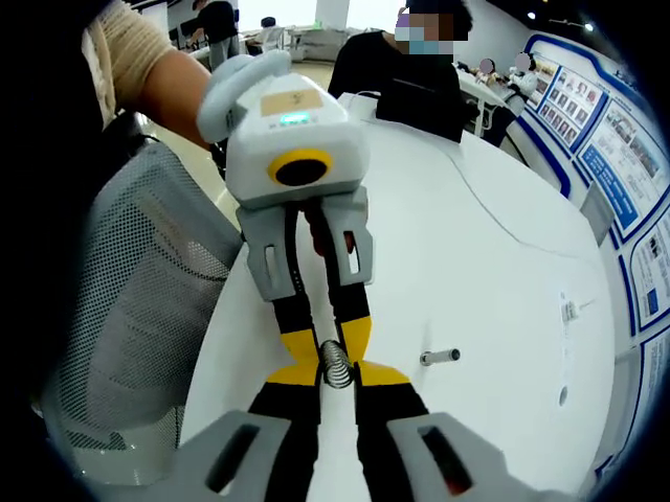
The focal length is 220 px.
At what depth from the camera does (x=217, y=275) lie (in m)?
0.26

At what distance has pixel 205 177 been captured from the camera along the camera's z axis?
1273 millimetres

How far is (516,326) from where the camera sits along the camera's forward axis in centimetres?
24.0

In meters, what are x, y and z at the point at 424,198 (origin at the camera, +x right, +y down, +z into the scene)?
(0.135, -0.098, 0.324)

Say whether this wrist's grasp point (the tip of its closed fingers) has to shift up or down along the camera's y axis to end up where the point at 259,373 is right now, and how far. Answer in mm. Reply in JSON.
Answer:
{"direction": "down", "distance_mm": 52}

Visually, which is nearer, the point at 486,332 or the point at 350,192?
the point at 350,192

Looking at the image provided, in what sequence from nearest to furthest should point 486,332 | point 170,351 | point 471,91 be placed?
1. point 170,351
2. point 486,332
3. point 471,91

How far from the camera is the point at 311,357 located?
13.7 cm

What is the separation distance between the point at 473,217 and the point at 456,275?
0.433ft

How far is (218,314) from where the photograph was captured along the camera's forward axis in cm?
21.1

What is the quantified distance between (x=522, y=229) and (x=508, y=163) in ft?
0.92

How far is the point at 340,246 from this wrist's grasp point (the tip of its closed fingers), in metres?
0.07

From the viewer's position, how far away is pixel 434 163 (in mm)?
377

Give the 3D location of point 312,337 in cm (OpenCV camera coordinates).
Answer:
(-1.8, 5.1, 13.8)

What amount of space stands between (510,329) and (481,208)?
220mm

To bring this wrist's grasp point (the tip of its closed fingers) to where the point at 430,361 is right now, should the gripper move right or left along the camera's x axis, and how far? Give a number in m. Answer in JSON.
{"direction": "right", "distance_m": 0.089}

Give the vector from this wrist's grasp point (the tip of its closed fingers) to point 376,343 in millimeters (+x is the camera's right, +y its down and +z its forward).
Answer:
(34, 26, 92)

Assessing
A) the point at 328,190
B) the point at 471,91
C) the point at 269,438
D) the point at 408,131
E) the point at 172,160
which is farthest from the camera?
the point at 471,91

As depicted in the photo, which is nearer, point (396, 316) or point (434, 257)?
point (396, 316)

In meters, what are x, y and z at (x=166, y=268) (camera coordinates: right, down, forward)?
(-0.186, 0.009, 0.186)

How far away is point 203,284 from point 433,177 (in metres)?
0.40

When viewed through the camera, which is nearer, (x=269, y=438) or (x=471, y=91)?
(x=269, y=438)

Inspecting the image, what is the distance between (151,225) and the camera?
16.3 cm

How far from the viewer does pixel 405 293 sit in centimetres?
24.7

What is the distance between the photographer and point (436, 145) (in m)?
0.41

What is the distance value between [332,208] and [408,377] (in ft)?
0.62

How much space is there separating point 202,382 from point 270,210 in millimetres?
194
